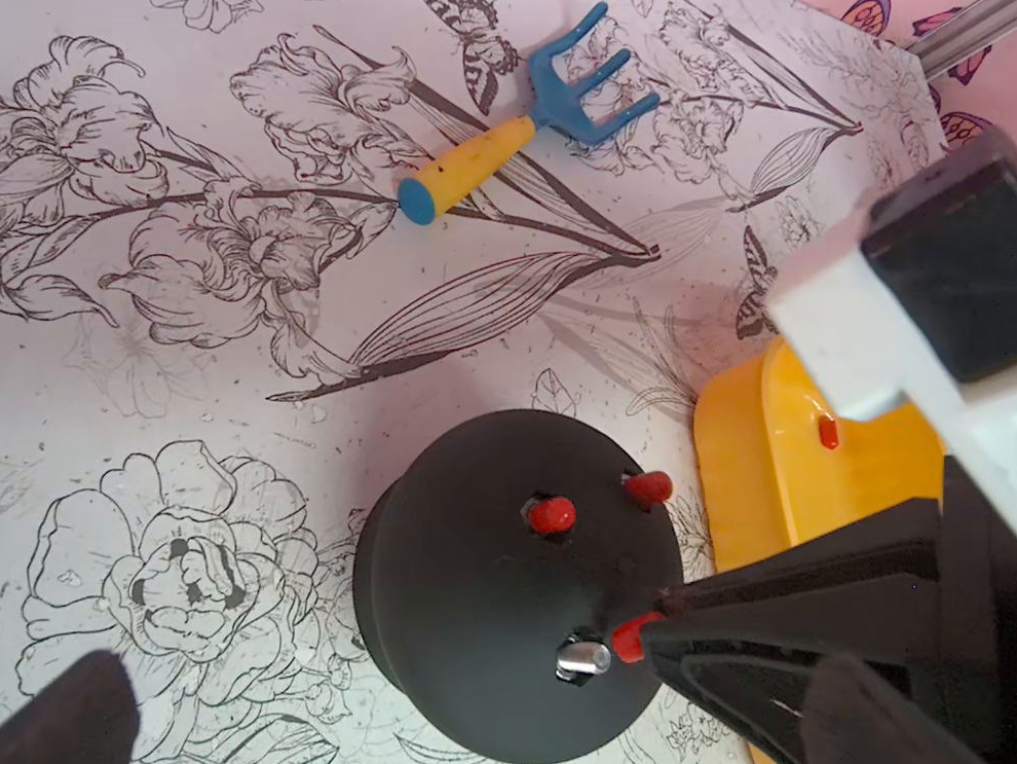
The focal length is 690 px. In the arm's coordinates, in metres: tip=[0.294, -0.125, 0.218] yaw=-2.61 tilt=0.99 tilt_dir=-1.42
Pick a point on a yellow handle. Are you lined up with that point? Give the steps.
Yellow handle: at (441, 183)
Going straight down, the gripper lands at: (203, 660)
Offset right in the picture ≈ 0.081 m
Offset up in the picture ≈ 0.207 m
Picture right, in the arm's axes = (cos(yaw), sin(yaw)) = (cos(-2.61), sin(-2.61)) = (-0.862, -0.507)
Picture up, in the arm's axes = (-sin(yaw), cos(yaw)) = (0.507, -0.862)
Move = offset right × picture right + offset up × picture up = 0.081 × (-0.862, -0.507) + 0.207 × (0.507, -0.862) = (0.035, -0.220) m
New position = tip + move = (0.294, -0.125) + (0.035, -0.220) = (0.329, -0.345) m
Distance to move = √(0.035² + (-0.220)²) = 0.223 m
Lined up (within 0.02 m)? 0.223 ≥ 0.02, so no
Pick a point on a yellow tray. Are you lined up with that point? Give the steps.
Yellow tray: at (763, 394)
Going straight down, the gripper lands at: (203, 660)
Offset right in the picture ≈ 0.253 m
Offset up in the picture ≈ 0.115 m
Picture right, in the arm's axes = (cos(yaw), sin(yaw)) = (cos(-2.61), sin(-2.61)) = (-0.862, -0.507)
Picture up, in the arm's axes = (-sin(yaw), cos(yaw)) = (0.507, -0.862)
Move = offset right × picture right + offset up × picture up = 0.253 × (-0.862, -0.507) + 0.115 × (0.507, -0.862) = (-0.160, -0.227) m
New position = tip + move = (0.294, -0.125) + (-0.160, -0.227) = (0.134, -0.352) m
Distance to move = √((-0.160)² + (-0.227)²) = 0.278 m
Lined up (within 0.02 m)? 0.278 ≥ 0.02, so no
